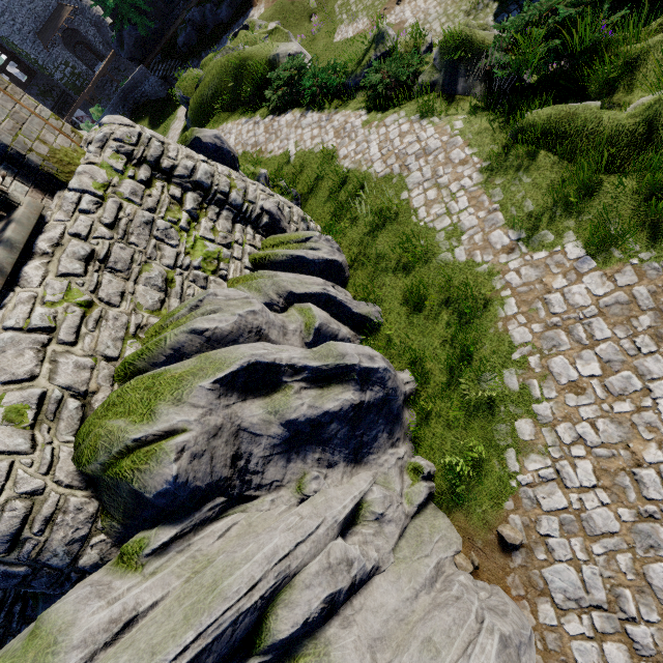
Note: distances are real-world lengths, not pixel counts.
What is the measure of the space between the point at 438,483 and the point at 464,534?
0.76 metres

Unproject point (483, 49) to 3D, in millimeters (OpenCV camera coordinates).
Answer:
(4006, -7451, 8750)

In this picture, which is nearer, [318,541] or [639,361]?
[318,541]

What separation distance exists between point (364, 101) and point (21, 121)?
9.26 metres

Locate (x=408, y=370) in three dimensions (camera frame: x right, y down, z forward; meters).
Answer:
(1.50, 0.76, 6.46)

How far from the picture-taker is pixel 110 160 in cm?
579

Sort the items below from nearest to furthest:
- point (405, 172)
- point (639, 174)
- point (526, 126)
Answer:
1. point (639, 174)
2. point (526, 126)
3. point (405, 172)

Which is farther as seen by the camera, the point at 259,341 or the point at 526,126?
the point at 526,126

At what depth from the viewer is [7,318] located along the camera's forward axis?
4031mm

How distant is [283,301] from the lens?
6445mm

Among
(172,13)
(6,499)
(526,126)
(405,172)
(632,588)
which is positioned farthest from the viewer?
(172,13)

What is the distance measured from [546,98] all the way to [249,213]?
7440 mm

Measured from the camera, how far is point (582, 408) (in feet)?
16.2

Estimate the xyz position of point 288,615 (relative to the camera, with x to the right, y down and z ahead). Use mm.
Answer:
(-433, 2862, 3336)

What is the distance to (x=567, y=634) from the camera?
14.4 feet

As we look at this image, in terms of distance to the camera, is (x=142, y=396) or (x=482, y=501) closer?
(x=142, y=396)

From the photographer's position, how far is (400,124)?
9375mm

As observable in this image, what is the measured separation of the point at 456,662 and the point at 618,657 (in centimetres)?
258

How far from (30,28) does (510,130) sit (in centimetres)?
5684

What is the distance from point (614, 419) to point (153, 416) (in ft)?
19.8

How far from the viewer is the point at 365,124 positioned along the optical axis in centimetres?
1048

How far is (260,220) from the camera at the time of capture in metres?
7.93

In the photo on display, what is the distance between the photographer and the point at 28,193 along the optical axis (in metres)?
4.95
